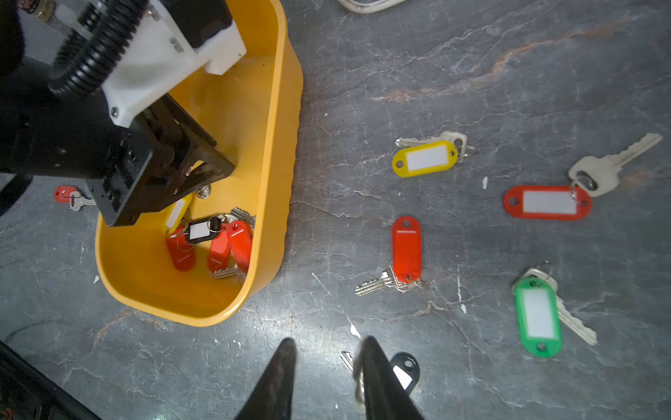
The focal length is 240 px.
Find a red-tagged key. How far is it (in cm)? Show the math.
Position in the image: (406, 229)
Endpoints: (393, 250), (421, 249)
Size in the image = sqrt((421 - 393)^2 + (250 - 249)^2) = 28 px
Physical size ≈ 2.2 cm
Distance = focal length * physical size / size in the image = 240 * 2.2 / 28 = 18.9 cm
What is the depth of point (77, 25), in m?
0.107
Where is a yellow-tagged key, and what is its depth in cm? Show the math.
Position in the image: (430, 158)
Endpoints: (422, 145), (427, 173)
Size in the image = sqrt((427 - 422)^2 + (173 - 145)^2) = 28 px
Physical size ≈ 2.2 cm
Distance = focal length * physical size / size in the image = 240 * 2.2 / 28 = 18.9 cm
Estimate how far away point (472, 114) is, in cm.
18.5
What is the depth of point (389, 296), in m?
0.192
